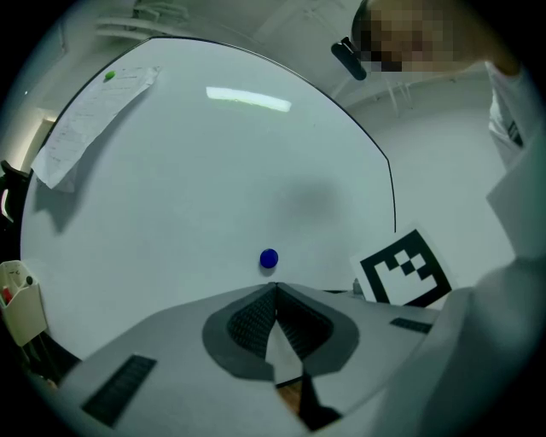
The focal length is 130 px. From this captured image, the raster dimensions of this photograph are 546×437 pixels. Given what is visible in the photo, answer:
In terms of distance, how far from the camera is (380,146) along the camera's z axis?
116.7 centimetres

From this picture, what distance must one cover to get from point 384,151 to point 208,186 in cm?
185.2

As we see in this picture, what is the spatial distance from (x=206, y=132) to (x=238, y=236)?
0.553 ft

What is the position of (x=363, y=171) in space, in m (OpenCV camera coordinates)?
(0.297, -0.155, 0.360)

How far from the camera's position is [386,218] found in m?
0.42

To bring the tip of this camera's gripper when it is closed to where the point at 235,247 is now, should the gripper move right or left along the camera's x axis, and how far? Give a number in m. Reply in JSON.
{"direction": "left", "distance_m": 0.060}

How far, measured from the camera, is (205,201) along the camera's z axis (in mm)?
159

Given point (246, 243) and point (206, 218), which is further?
point (246, 243)

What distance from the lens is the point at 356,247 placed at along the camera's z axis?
29.6 centimetres

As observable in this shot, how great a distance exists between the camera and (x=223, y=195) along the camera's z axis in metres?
0.17

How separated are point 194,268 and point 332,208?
271 millimetres

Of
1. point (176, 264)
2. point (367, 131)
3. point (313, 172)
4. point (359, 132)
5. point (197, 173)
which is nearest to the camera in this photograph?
point (176, 264)

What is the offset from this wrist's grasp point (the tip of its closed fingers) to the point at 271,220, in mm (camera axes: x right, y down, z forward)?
(-11, -51, 89)

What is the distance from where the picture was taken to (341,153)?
31.1 cm

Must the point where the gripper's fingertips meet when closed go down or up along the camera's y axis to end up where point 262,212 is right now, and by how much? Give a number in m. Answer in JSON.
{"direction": "up", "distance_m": 0.063}

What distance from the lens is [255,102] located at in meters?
0.21

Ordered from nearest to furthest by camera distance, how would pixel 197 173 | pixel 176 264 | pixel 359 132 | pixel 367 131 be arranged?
pixel 176 264 < pixel 197 173 < pixel 359 132 < pixel 367 131

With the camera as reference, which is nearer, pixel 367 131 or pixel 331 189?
pixel 331 189

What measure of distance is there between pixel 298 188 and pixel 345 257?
0.20 meters

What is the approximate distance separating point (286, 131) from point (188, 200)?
221 millimetres

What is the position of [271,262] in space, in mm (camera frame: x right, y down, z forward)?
(-3, 64, 183)

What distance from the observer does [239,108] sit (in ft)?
0.63

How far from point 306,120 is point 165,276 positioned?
1.336 feet

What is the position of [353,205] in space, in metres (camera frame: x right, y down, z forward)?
(0.210, -0.036, 0.305)

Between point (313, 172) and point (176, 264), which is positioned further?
point (313, 172)

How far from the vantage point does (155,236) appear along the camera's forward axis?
12.7 cm

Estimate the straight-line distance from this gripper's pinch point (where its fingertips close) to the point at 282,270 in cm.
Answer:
9.5
